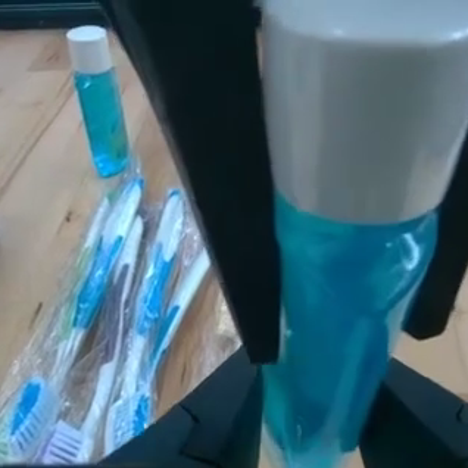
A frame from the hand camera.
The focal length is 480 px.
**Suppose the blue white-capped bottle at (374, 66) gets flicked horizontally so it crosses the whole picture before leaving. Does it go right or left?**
left

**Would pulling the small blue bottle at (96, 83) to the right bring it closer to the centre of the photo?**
yes

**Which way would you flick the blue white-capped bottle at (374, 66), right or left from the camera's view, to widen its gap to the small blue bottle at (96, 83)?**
right

